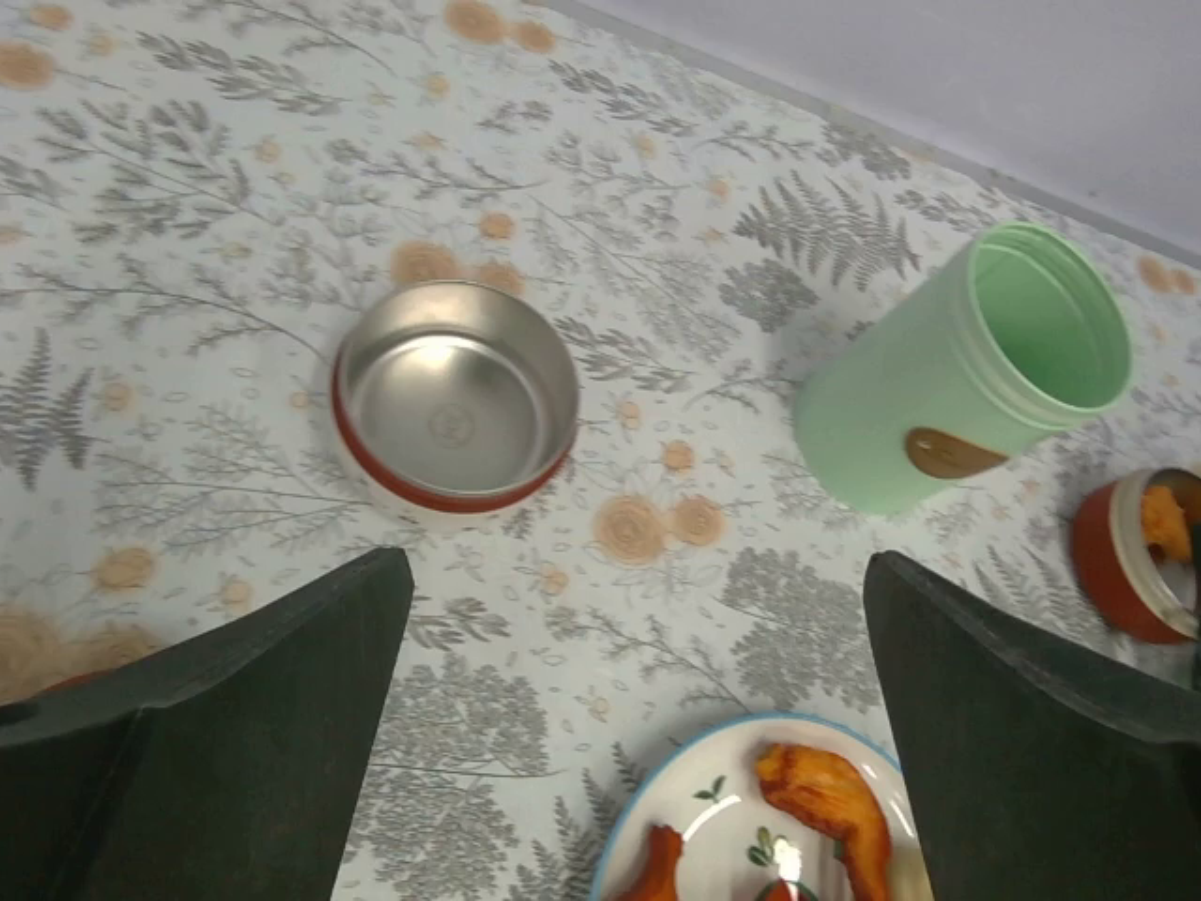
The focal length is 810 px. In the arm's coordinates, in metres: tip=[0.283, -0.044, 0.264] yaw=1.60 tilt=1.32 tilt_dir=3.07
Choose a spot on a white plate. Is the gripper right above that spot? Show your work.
White plate: pixel (747, 843)
Spot straight below the gripper: (439, 719)
Offset right in the image ≈ 0.152 m
Offset up in the image ≈ -0.052 m
Image right, in the arm's axes = (cos(yaw), sin(yaw)) = (cos(1.60), sin(1.60)) = (-0.029, 1.000)
Image up, in the arm's axes = (-sin(yaw), cos(yaw)) = (-1.000, -0.029)
Move = offset right × image right + offset up × image up = 0.152 × (-0.029, 1.000) + (-0.052) × (-1.000, -0.029) = (0.048, 0.154) m
New position = tip + move = (0.283, -0.044) + (0.048, 0.154) = (0.331, 0.110) m
Length of the move = √(0.048² + 0.154²) = 0.161 m
Lined up (within 0.02 m)? 0.161 ≥ 0.02, so no
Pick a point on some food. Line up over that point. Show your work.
Food: pixel (813, 787)
Spot straight below the gripper: (439, 719)
Offset right in the image ≈ 0.176 m
Offset up in the image ≈ -0.027 m
Image right, in the arm's axes = (cos(yaw), sin(yaw)) = (cos(1.60), sin(1.60)) = (-0.029, 1.000)
Image up, in the arm's axes = (-sin(yaw), cos(yaw)) = (-1.000, -0.029)
Move = offset right × image right + offset up × image up = 0.176 × (-0.029, 1.000) + (-0.027) × (-1.000, -0.029) = (0.022, 0.177) m
New position = tip + move = (0.283, -0.044) + (0.022, 0.177) = (0.305, 0.133) m
Length of the move = √(0.022² + 0.177²) = 0.178 m
Lined up already (within 0.02 m)? 0.178 ≥ 0.02, so no
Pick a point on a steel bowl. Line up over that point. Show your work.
Steel bowl: pixel (455, 376)
Spot straight below the gripper: (439, 719)
Offset right in the image ≈ -0.011 m
Offset up in the image ≈ 0.171 m
Image right, in the arm's axes = (cos(yaw), sin(yaw)) = (cos(1.60), sin(1.60)) = (-0.029, 1.000)
Image up, in the arm's axes = (-sin(yaw), cos(yaw)) = (-1.000, -0.029)
Move = offset right × image right + offset up × image up = -0.011 × (-0.029, 1.000) + 0.171 × (-1.000, -0.029) = (-0.171, -0.016) m
New position = tip + move = (0.283, -0.044) + (-0.171, -0.016) = (0.112, -0.060) m
Length of the move = √((-0.171)² + (-0.016)²) = 0.172 m
Lined up already (within 0.02 m)? 0.172 ≥ 0.02, so no
